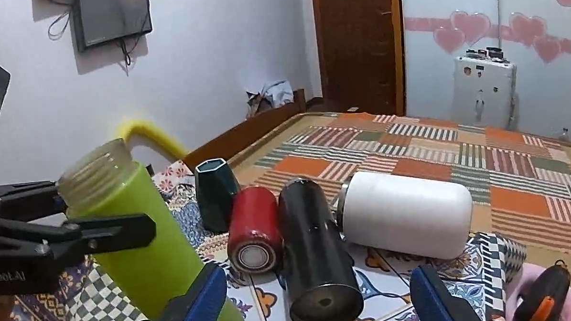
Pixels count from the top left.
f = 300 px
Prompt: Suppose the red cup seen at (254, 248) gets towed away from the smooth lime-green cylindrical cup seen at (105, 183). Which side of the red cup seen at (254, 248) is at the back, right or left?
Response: Left.

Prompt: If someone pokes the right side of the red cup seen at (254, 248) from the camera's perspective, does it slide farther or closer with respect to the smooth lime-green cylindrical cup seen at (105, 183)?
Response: Closer.

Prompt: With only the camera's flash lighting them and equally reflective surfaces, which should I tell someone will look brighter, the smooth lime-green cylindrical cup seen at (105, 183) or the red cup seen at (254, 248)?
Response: The smooth lime-green cylindrical cup.

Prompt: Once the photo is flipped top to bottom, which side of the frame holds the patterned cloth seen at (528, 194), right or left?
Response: Right.

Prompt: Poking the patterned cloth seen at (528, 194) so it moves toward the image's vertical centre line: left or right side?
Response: Right.

